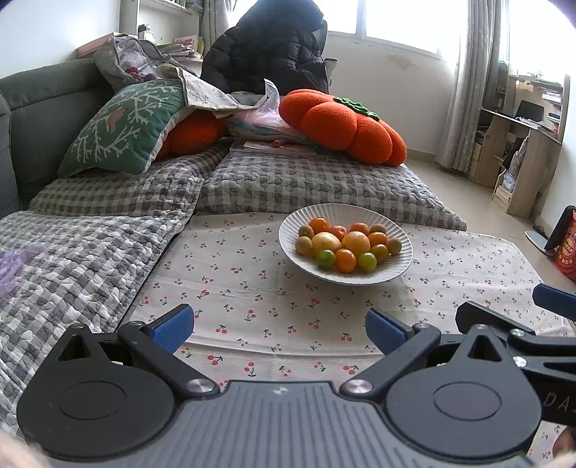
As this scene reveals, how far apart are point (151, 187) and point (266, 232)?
0.833ft

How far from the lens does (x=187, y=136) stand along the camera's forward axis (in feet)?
2.01

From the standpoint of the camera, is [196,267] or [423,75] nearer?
[196,267]

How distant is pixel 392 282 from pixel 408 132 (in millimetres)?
2323

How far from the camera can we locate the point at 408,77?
183.3 centimetres

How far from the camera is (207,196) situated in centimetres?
51.3

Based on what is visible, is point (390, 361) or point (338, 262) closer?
point (390, 361)

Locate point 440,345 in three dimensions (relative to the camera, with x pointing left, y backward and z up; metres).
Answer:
(-0.056, -0.077, -0.035)

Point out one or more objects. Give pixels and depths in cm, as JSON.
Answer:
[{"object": "cherry-print cloth", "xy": [251, 288], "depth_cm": 37.1}, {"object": "white ribbed plate", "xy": [396, 268], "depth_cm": 35.4}, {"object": "orange pumpkin pillow", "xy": [338, 126], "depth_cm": 54.9}, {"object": "green pillow", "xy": [126, 126], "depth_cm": 47.5}]

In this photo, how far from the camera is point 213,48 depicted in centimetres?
100.8

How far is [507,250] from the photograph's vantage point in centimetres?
46.8

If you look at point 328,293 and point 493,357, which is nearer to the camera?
point 493,357

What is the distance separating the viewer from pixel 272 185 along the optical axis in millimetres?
518

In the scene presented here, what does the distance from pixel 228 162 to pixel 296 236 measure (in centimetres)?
28.6

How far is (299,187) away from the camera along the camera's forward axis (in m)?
0.52

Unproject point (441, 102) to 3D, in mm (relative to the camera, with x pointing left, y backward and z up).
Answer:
(-1488, -1867, 1324)

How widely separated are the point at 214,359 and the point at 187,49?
1.50 meters

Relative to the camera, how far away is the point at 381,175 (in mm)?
562
